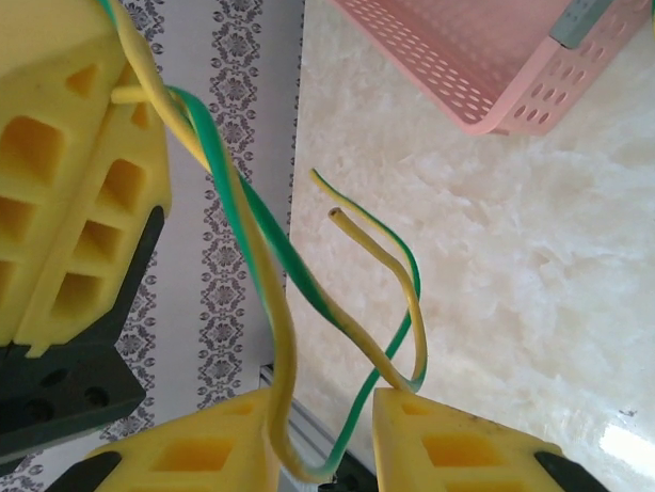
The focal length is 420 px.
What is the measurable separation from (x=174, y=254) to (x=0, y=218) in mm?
538

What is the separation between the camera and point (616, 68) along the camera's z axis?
0.26m

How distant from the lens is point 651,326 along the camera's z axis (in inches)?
9.81

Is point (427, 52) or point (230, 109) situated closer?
point (427, 52)

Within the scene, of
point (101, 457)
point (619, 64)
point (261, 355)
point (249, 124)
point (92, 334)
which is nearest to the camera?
point (101, 457)

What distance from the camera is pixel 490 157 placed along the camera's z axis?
337mm

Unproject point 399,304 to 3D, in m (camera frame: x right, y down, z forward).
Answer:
(0.072, 0.059, 0.424)

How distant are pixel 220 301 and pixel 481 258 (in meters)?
0.41

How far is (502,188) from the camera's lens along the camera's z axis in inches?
12.92

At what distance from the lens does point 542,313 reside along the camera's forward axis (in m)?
0.30

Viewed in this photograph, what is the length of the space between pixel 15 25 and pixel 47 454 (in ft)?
2.05

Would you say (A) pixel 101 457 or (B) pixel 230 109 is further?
(B) pixel 230 109

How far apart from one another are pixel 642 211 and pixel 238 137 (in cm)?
49.7

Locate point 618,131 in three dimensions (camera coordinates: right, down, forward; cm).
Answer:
(18.3, -7.2, 26.2)

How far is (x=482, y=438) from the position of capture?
6.9 cm

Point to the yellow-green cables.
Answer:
[277,308]

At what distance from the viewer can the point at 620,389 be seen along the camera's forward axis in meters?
0.26

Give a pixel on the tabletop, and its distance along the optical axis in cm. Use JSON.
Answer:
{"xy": [517, 255], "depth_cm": 31.9}

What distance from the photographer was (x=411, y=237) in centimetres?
40.9
